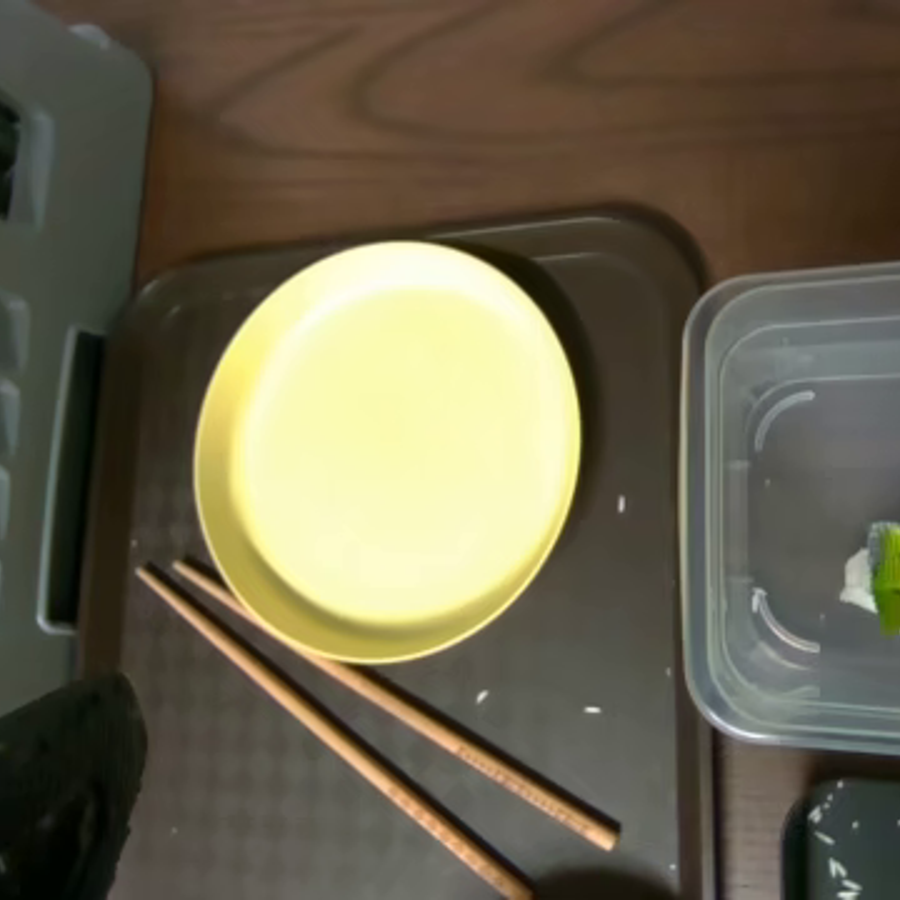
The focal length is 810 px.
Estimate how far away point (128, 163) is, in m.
0.438
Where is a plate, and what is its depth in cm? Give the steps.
Position in the image: (386, 433)
Edge pixels: (387, 243), (387, 661)
Apparent span = 661 - 243 = 418 px
Actual span ≈ 18.7 cm
Depth = focal length * actual span / apparent span = 810 * 18.7 / 418 = 36.2 cm
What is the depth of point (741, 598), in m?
0.317
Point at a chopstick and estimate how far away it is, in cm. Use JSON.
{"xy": [326, 728], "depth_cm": 36.0}
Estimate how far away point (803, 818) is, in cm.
30.1
